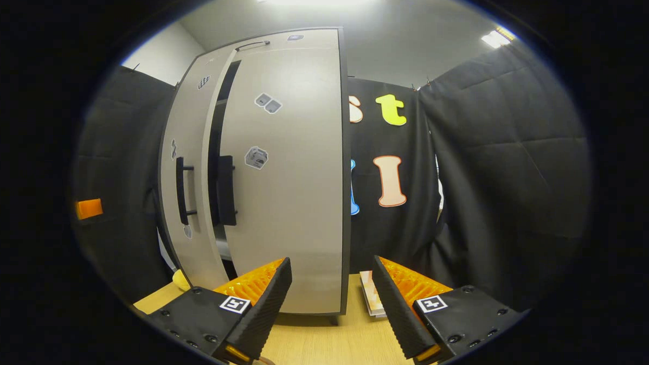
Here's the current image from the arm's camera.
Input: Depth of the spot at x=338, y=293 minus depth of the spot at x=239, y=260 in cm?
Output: approximately 5.0 centimeters
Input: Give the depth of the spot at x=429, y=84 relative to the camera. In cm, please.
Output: approximately 86.8 centimeters
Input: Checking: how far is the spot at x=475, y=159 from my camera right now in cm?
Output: approximately 58.5 centimeters
